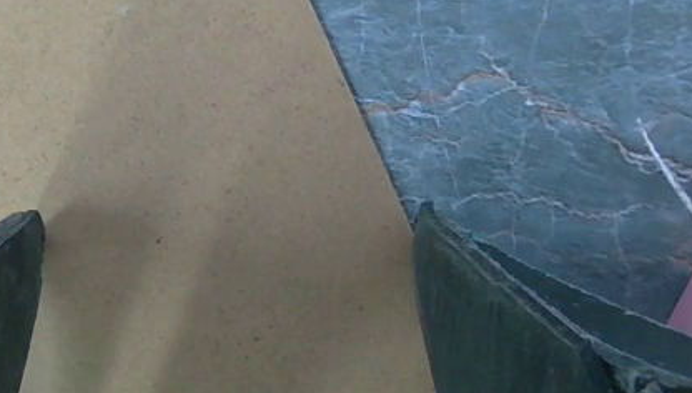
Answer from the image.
How far does the spot at [355, 12] sit from the spot at [230, 258]? Give it in cm. Tell me briefly. Answer: About 6.3 cm apart.
Is it the spot at [659, 95] or the spot at [22, 240] that's farther from the camera? Tell me briefly. Answer: I think the spot at [659, 95].
Checking: how far is the spot at [318, 362] from my camera right now? Give it in cm. Tell me briefly. Answer: Approximately 16.4 cm.
